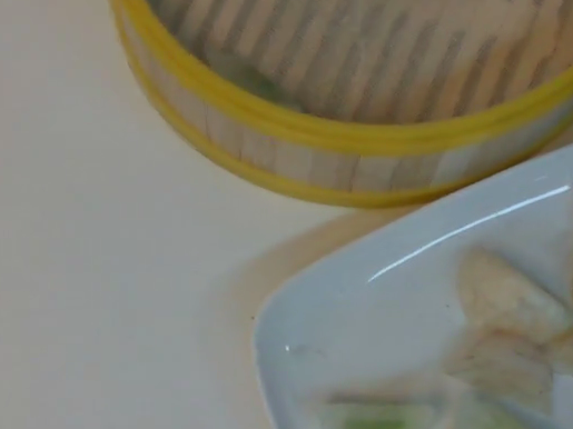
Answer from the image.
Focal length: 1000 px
### Checking: how far is the spot at [325, 50] from my camera right now (inches)? Use a full sentence.
The photo places the spot at [325, 50] at a depth of 18.6 inches.

### What depth would a depth sensor at the camera report for the spot at [414, 275] (inches)? Use a full sentence.
Seen from the camera, the spot at [414, 275] lies at a depth of 18.0 inches.

### Can you tell how far the spot at [122, 298] is from the camera (inches)? Use a full sentence.
The z-distance from the camera to the spot at [122, 298] is 17.8 inches.

### How far from the camera would you say the spot at [310, 261] is (inches)? Use a full sentence.
The distance between the lens and the spot at [310, 261] is 18.3 inches.

### What is the depth value of the spot at [3, 57] (inches)? Use a full sentence.
The distance between the camera and the spot at [3, 57] comes out to 19.6 inches.

### Let me know whether the spot at [284, 103] is farther from the camera than 36 inches.
no

